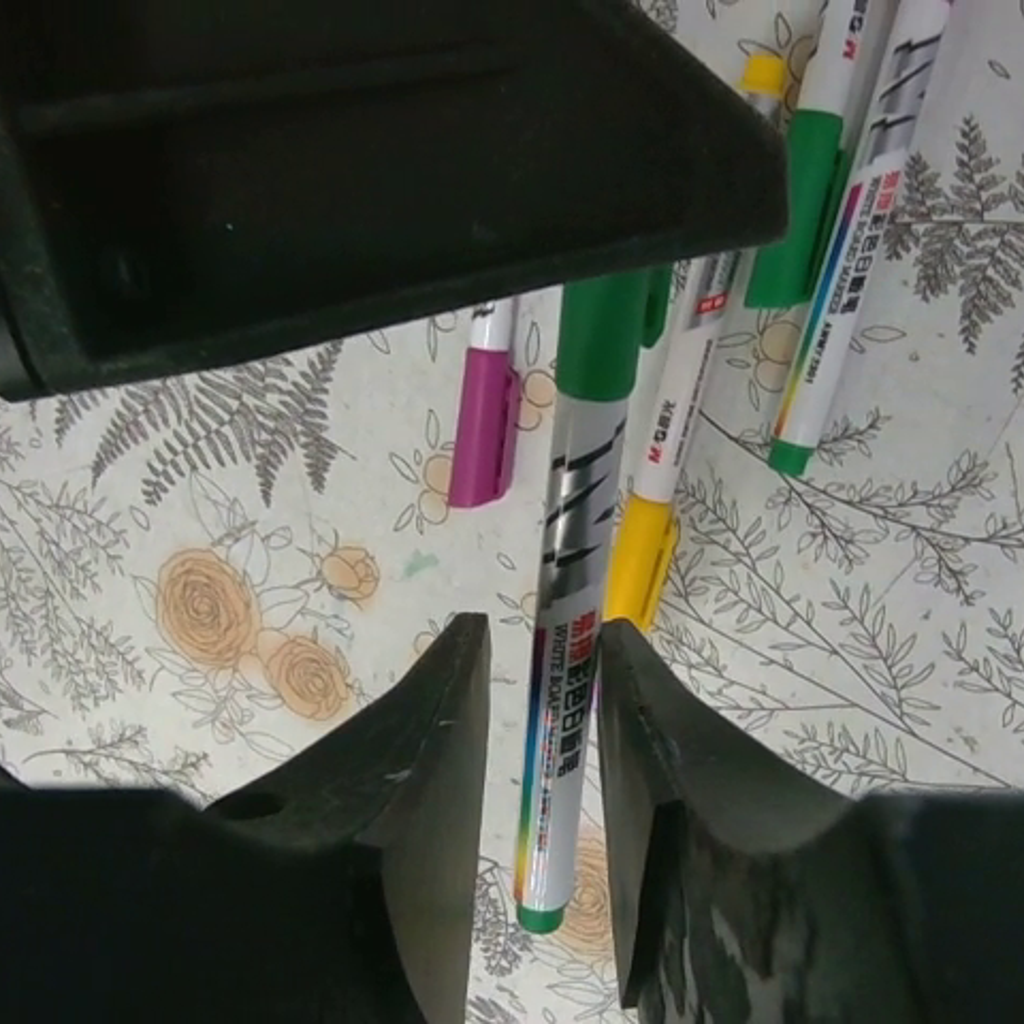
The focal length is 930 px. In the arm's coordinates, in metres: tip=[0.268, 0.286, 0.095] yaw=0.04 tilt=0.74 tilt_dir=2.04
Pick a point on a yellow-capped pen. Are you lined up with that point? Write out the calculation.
Yellow-capped pen: at (649, 528)
Going straight down, the gripper lands at: (666, 529)
Gap right in the image ~ -0.004 m
Gap up in the image ~ 0.000 m
Image right, in the arm's axes = (cos(yaw), sin(yaw)) = (cos(0.04), sin(0.04)) = (0.999, 0.040)
Image up, in the arm's axes = (-sin(yaw), cos(yaw)) = (-0.040, 0.999)
Move = gap right * image right + gap up * image up = -0.004 * (0.999, 0.040) + 0.000 * (-0.040, 0.999) = (-0.004, 0.000) m
Target = tip + move = (0.268, 0.286) + (-0.004, 0.000) = (0.264, 0.286) m
Length of the move = sqrt((-0.004)**2 + 0.000**2) = 0.004 m
Lined up (within 0.02 m)? 0.004 < 0.02, so yes
